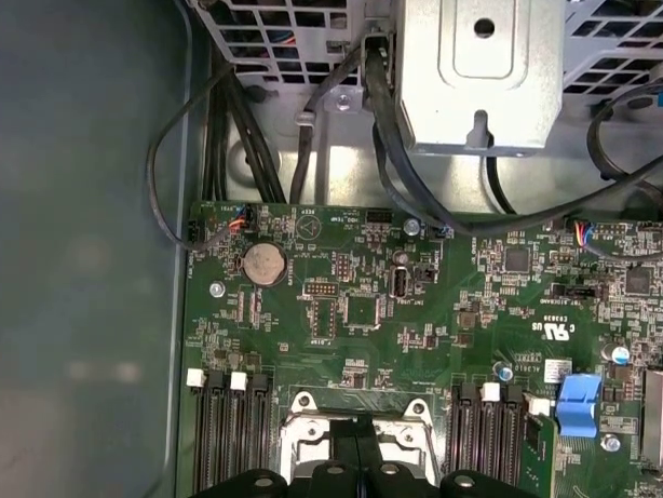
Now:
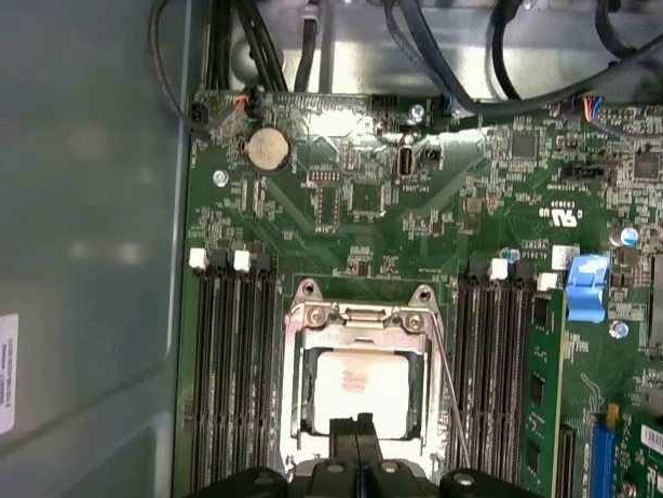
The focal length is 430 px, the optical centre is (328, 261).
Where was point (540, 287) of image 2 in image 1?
[532, 411]
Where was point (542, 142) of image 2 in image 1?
[535, 256]
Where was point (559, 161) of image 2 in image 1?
[552, 276]
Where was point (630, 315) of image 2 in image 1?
[621, 429]
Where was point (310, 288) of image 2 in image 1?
[306, 400]
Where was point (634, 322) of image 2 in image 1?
[626, 435]
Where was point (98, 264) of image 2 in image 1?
[97, 421]
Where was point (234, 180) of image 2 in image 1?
[231, 292]
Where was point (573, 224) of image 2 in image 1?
[566, 337]
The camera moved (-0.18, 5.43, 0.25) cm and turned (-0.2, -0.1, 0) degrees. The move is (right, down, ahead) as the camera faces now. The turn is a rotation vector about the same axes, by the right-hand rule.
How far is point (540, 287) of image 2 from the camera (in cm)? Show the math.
Match in image 1: (532, 411)
Lens distortion: small
Without the rotation = (532, 411) rotated by (0.2, 0.1, 0) degrees = (533, 409)
Parallax in y = 409 − 287 = 122 px
Pixels from centre = 409 − 261 = 148 px
Depth = (focal length × move down − pixels from centre × move ahead) ÷ parallax = (430 × 5.43 − 148 × 0.25) ÷ 122 = (2334.9 − 37) ÷ 122 = 2297.9 ÷ 122 = 18.8 cm
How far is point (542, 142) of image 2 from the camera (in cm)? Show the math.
Match in image 1: (535, 256)
Lens distortion: small
Without the rotation = (535, 256) rotated by (0.2, 0.1, 0) degrees = (536, 254)
Parallax in y = 254 − 142 = 112 px
Pixels from centre = 254 − 261 = -7 px
Depth = (focal length × move down − pixels from centre × move ahead) ÷ parallax = (430 × 5.43 − (-7) × 0.25) ÷ 112 = (2334.9 − (-1.75)) ÷ 112 = 2336.65 ÷ 112 = 20.9 cm
